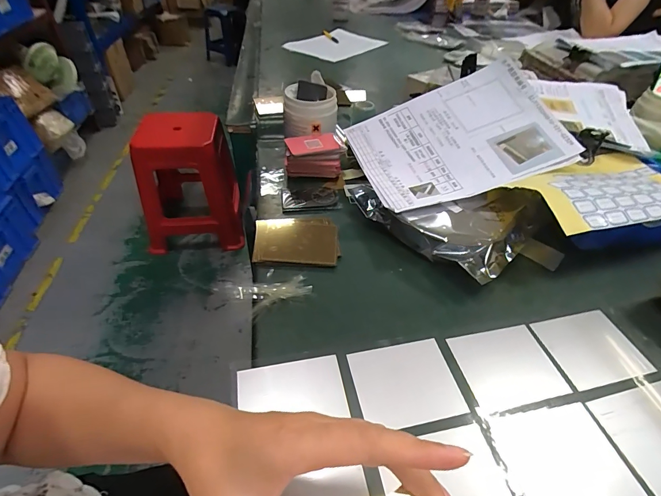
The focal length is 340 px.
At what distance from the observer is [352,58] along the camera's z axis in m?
1.004

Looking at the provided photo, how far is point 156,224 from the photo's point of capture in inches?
53.82

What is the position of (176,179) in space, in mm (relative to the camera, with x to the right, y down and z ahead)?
(-693, -310, 1555)

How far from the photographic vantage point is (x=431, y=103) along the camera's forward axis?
55.8 cm

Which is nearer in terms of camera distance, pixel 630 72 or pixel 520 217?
pixel 520 217

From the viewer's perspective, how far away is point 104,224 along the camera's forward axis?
1.603 meters

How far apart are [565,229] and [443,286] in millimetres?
152

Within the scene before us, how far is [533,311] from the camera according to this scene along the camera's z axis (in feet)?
1.328

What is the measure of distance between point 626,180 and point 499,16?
1.298 m

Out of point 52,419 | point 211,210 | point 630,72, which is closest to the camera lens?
point 52,419

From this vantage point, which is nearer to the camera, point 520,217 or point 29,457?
point 29,457

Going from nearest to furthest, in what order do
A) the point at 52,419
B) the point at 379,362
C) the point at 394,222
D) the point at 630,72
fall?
the point at 52,419 < the point at 379,362 < the point at 394,222 < the point at 630,72

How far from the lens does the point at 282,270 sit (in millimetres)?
434

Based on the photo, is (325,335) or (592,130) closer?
(325,335)

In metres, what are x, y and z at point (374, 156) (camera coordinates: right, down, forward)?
(0.068, -0.142, 0.535)

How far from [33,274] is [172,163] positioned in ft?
2.352

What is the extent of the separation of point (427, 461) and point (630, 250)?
493mm

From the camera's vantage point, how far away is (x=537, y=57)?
0.872 metres

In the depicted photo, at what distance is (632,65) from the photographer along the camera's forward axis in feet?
2.398

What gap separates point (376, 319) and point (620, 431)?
9.46 inches

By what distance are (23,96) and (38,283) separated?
0.928 metres

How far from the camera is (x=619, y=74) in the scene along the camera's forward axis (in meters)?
0.740

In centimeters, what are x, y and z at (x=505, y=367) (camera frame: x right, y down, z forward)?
(18.3, 12.5, 35.9)
